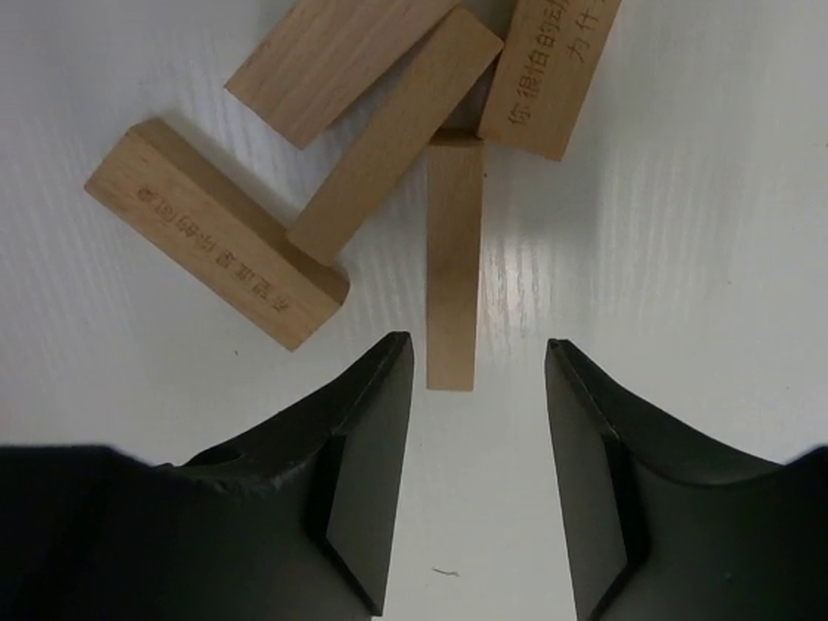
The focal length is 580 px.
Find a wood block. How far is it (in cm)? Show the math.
Position in the image: (153, 181)
Edge pixels: (114, 148), (327, 317)
Apparent span = √((327 - 114)² + (317 - 148)²) = 272 px
Actual span ≈ 7.3 cm
Distance = focal length · actual span / apparent span = 580 · 7.3 / 272 = 15.6 cm
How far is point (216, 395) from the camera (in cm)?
20.3
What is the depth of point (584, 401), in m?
0.10
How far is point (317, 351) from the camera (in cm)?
19.6
